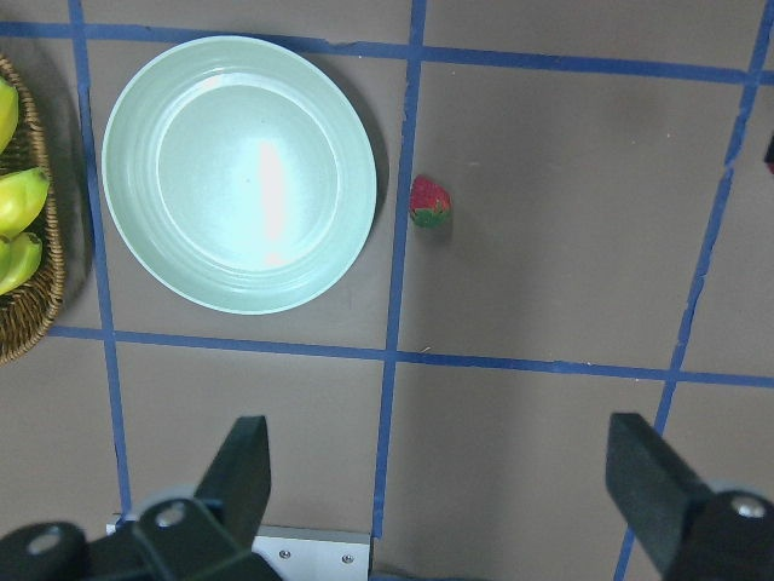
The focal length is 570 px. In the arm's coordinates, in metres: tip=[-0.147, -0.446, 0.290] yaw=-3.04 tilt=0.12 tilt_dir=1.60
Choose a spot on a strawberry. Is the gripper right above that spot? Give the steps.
Strawberry: at (431, 200)
Going straight down, the gripper lands at: (423, 226)
Gap right in the image ≈ 0.006 m
Gap up in the image ≈ 0.019 m
Image right, in the arm's axes = (cos(yaw), sin(yaw)) = (cos(-3.04), sin(-3.04)) = (-0.995, -0.101)
Image up, in the arm's axes = (-sin(yaw), cos(yaw)) = (0.101, -0.995)
Move = gap right * image right + gap up * image up = 0.006 * (-0.995, -0.101) + 0.019 * (0.101, -0.995) = (-0.004, -0.020) m
Target = tip + move = (-0.147, -0.446) + (-0.004, -0.020) = (-0.151, -0.466) m
Distance to move = sqrt((-0.004)^2 + (-0.020)^2) = 0.02040 m
Lined up (within 0.02 m)? 0.02040 >= 0.02, so no
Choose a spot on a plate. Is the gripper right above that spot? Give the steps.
Plate: at (240, 174)
Going straight down, the gripper lands at: (423, 226)
Gap right in the image ≈ -0.135 m
Gap up in the image ≈ 0.037 m
Image right, in the arm's axes = (cos(yaw), sin(yaw)) = (cos(-3.04), sin(-3.04)) = (-0.995, -0.101)
Image up, in the arm's axes = (-sin(yaw), cos(yaw)) = (0.101, -0.995)
Move = gap right * image right + gap up * image up = -0.135 * (-0.995, -0.101) + 0.037 * (0.101, -0.995) = (0.138, -0.023) m
Target = tip + move = (-0.147, -0.446) + (0.138, -0.023) = (-0.009, -0.469) m
Distance to move = sqrt(0.138^2 + (-0.023)^2) = 0.140 m
Lined up (within 0.02 m)? 0.140 >= 0.02, so no
